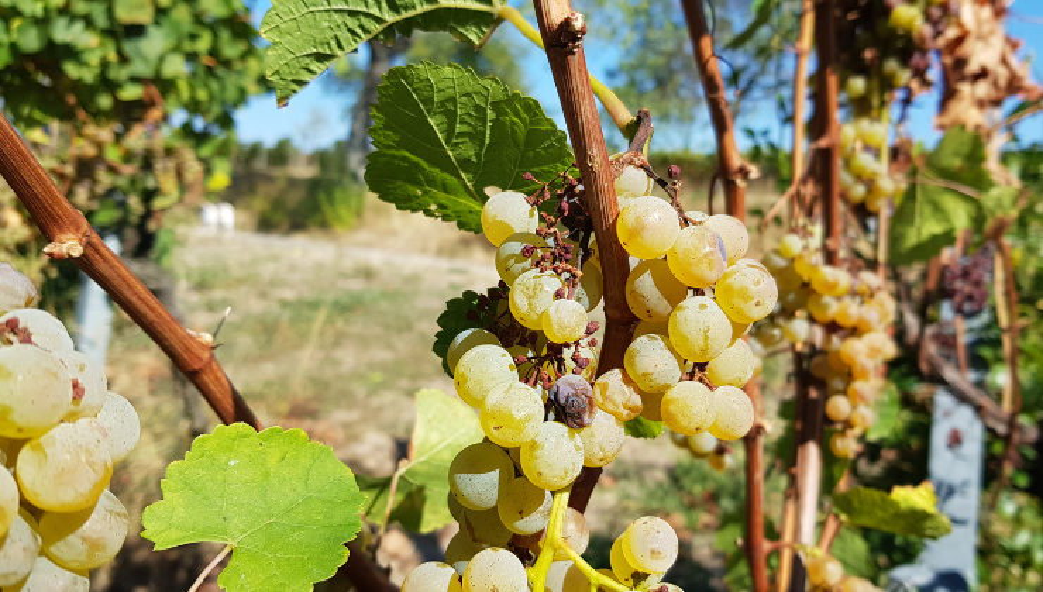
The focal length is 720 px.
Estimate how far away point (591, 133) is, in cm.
13.2
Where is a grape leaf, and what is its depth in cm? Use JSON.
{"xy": [457, 143], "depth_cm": 16.9}
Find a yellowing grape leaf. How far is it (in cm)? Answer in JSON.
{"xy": [424, 465], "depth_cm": 24.0}
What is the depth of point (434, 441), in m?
0.24
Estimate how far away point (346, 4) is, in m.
0.17
